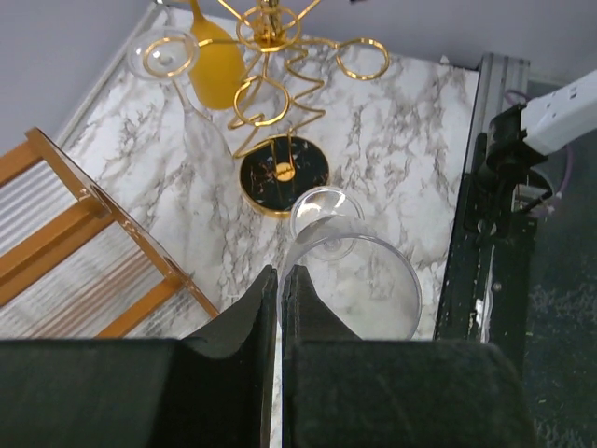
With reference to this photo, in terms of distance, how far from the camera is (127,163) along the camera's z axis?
2.168ft

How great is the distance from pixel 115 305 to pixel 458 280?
531 mm

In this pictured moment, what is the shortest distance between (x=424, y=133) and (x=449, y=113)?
0.069 m

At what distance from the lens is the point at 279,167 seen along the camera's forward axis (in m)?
0.623

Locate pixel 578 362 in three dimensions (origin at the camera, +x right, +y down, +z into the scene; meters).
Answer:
(0.390, 0.188, 0.510)

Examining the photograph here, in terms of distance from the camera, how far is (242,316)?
0.091 m

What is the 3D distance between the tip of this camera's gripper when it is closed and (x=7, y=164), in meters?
0.306

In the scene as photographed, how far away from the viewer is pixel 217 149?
479 millimetres

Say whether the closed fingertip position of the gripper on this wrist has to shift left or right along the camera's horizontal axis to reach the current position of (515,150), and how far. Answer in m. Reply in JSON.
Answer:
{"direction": "right", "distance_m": 0.301}

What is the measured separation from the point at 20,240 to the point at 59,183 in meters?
0.056

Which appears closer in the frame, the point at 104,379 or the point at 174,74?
the point at 104,379

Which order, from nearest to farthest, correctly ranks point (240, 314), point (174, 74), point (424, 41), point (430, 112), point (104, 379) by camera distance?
1. point (104, 379)
2. point (240, 314)
3. point (174, 74)
4. point (430, 112)
5. point (424, 41)

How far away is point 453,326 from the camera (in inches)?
21.15

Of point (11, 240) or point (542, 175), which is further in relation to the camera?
point (542, 175)

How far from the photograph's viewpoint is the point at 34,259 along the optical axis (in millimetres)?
291

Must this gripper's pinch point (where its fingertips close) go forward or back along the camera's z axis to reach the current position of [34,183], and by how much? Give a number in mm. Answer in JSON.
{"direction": "forward", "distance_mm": 168}

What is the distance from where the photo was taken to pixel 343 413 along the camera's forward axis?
0.029m

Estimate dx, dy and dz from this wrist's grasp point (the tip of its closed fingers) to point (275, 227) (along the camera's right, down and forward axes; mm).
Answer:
(-36, -21, 455)

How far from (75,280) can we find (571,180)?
0.841 metres

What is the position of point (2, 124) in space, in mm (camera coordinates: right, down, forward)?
(-490, -170, 592)

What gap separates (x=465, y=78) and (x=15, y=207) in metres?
0.757

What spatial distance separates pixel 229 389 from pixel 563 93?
1.792 ft

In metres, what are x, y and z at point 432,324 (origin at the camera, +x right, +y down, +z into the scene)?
(0.193, 0.141, 0.538)

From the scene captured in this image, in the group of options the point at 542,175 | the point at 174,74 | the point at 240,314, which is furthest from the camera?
the point at 542,175

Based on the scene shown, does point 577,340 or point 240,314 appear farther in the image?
point 577,340

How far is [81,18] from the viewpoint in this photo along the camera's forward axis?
2.216ft

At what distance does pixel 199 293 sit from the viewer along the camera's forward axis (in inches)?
20.62
